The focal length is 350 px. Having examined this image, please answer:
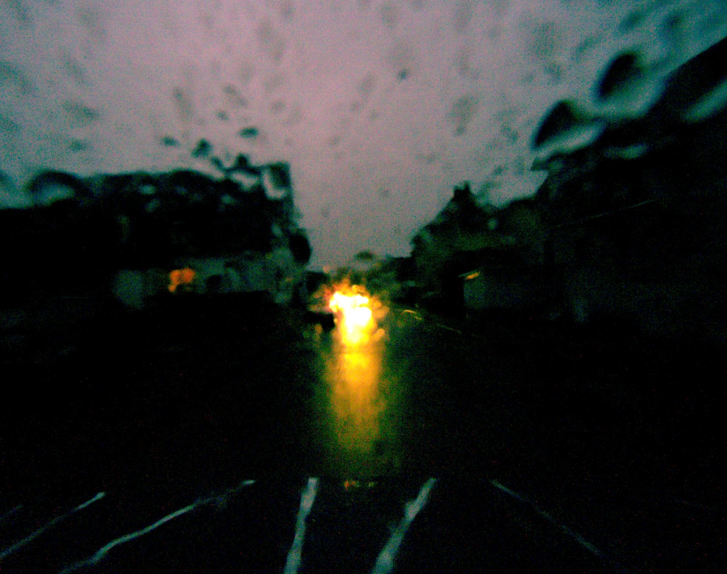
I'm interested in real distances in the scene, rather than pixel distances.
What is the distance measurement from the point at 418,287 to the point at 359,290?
3398 cm

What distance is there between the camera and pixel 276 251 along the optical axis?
2046cm

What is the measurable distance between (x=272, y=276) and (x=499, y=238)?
25192 millimetres

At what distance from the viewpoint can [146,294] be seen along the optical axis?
15494mm

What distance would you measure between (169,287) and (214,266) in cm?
278

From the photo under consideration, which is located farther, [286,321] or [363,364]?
[286,321]

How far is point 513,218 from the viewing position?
36.4 metres

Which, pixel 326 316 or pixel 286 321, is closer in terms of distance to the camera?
pixel 326 316

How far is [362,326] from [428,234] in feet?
66.8

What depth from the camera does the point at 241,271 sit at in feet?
55.4

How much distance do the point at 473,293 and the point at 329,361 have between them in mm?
10746

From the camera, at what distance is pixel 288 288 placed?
81.9 ft

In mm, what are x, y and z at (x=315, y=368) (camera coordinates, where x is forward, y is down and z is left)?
(8385, 1965, 1185)

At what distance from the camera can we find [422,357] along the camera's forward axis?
981 cm

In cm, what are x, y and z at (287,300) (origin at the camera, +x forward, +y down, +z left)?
(2394, 92, 531)

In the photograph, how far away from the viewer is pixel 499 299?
16156mm

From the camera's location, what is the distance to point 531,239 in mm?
19093

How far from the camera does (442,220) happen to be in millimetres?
36561

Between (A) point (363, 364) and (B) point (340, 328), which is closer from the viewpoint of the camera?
(A) point (363, 364)

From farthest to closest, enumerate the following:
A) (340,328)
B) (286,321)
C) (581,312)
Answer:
(286,321) > (340,328) > (581,312)

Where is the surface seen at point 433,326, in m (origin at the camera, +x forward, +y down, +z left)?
(18.78, 2.07, -3.48)

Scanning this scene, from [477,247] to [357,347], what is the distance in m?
27.6

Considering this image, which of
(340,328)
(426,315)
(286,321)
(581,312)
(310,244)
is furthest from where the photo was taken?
(310,244)
